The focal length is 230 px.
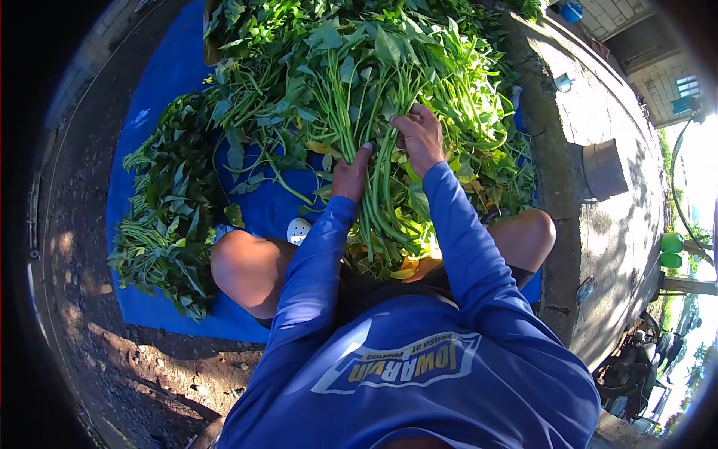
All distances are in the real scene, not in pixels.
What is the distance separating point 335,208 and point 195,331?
89.4 cm

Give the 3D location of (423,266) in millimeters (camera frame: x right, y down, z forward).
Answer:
(132, 107, 699)

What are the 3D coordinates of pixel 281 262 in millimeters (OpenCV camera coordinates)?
(-177, 56, 385)

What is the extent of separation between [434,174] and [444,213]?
2.65 inches

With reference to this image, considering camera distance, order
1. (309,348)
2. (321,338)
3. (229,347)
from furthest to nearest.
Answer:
1. (229,347)
2. (321,338)
3. (309,348)

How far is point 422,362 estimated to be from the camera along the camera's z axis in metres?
0.241

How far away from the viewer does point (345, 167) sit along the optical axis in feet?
1.402

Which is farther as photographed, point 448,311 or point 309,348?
point 448,311

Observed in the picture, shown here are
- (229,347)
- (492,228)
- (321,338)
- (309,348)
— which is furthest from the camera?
(229,347)

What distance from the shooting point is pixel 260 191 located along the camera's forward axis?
2.436 ft

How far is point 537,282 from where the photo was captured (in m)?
0.906

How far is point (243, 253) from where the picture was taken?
33.8 cm

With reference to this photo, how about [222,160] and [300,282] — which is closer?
[300,282]

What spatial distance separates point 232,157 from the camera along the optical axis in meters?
0.701

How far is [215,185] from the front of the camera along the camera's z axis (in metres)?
0.667

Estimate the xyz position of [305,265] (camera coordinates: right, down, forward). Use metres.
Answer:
(-0.127, 0.058, 0.375)

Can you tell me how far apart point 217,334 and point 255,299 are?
634mm

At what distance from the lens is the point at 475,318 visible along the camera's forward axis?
308 millimetres

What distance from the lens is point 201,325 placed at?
2.172 feet

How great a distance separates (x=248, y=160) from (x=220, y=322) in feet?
2.076

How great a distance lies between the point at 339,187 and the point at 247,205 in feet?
1.682

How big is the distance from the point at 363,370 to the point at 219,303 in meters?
0.704

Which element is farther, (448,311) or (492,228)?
(492,228)
